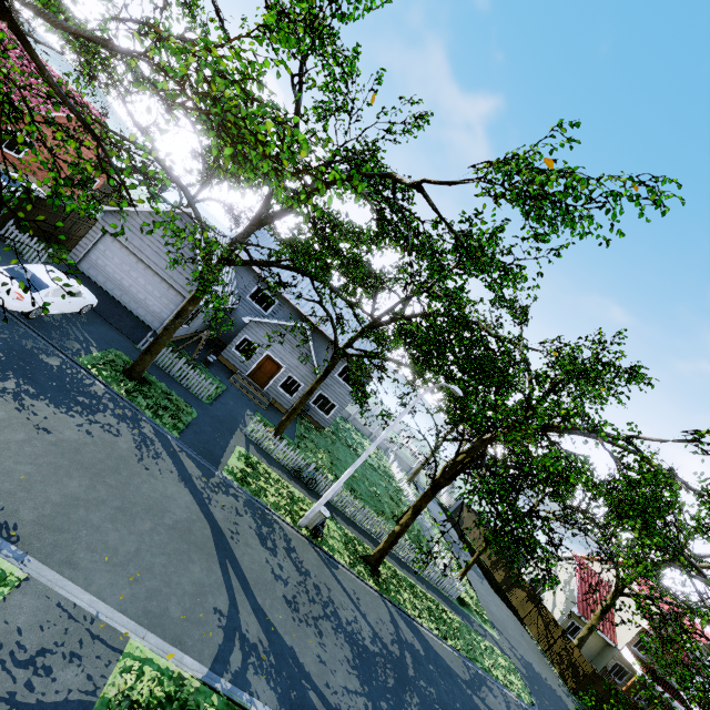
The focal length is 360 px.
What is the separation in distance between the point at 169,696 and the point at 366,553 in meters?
12.2

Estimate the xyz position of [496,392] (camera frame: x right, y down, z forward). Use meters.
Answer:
(6.16, 1.62, 15.47)

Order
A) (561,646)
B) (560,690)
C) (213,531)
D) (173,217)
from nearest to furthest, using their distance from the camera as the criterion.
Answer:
(173,217), (213,531), (560,690), (561,646)

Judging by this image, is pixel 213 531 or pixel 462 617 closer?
pixel 213 531

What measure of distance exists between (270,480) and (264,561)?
4760 millimetres

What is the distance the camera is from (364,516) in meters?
21.1

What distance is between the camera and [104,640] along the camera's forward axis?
6.75 metres

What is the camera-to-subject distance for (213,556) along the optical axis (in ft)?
34.1

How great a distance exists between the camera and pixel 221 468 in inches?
566

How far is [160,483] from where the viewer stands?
36.7 feet

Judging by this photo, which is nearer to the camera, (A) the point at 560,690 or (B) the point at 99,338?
(B) the point at 99,338

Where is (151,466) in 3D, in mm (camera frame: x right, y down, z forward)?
(-6590, 3609, 11492)

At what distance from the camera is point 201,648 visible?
800 centimetres

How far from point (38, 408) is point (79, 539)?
4.32 metres

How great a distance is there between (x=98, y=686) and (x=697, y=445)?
669 inches

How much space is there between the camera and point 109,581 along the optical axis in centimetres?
769

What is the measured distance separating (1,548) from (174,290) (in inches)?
560

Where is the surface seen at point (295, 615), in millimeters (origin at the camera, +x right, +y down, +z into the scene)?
(-1825, 7998, 10914)

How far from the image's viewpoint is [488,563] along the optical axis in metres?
35.1

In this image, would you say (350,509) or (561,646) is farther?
(561,646)

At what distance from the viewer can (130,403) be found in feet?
43.8

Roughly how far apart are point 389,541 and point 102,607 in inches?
481

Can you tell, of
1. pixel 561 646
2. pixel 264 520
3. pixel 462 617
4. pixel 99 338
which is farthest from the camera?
pixel 561 646
